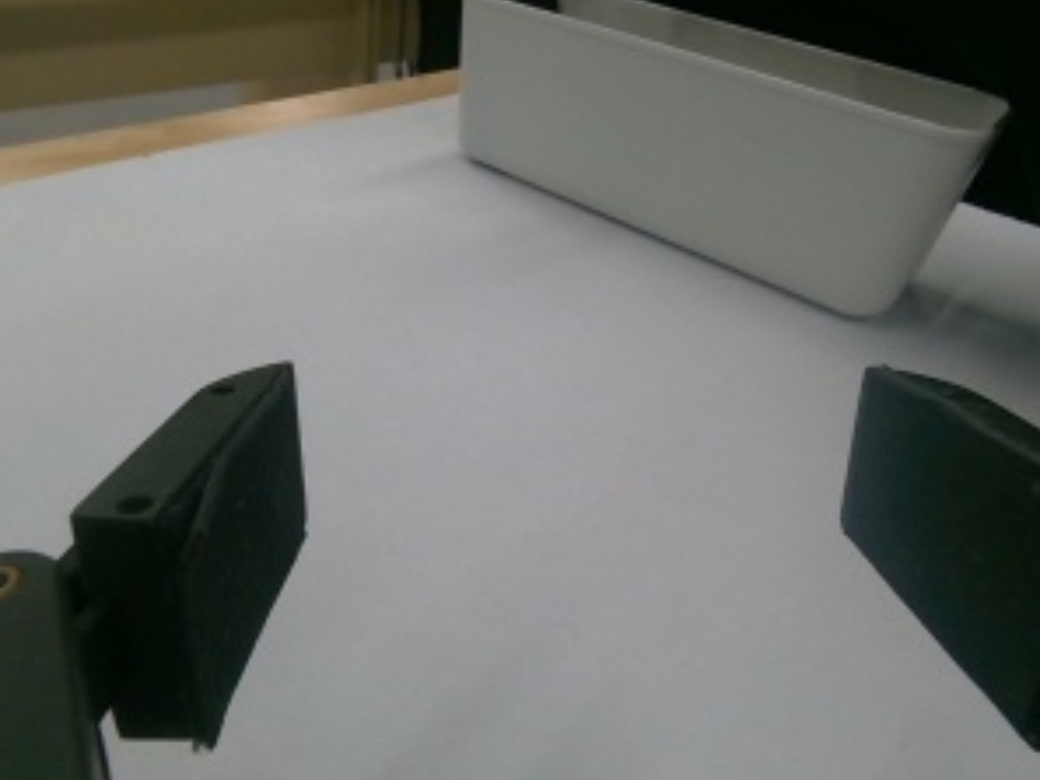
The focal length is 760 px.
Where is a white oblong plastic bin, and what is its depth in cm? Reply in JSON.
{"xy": [772, 148], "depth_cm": 34.4}
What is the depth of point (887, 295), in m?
0.351
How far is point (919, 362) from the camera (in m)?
0.341
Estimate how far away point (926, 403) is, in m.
0.086
